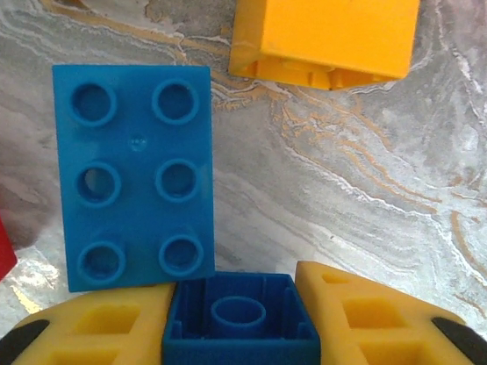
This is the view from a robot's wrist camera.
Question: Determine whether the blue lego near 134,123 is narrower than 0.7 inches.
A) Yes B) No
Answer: B

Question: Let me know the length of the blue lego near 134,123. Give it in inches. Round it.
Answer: 2 inches

